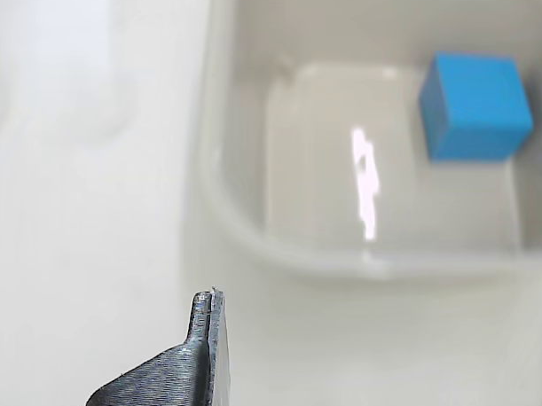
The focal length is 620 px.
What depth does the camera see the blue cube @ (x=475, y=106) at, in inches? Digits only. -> 12.2
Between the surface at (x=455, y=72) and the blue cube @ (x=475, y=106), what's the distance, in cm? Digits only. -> 2.4
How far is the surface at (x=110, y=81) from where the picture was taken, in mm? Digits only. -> 371
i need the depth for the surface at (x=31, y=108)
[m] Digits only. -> 0.363
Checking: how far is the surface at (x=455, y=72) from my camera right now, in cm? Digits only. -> 31.9
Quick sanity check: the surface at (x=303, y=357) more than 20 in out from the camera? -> no
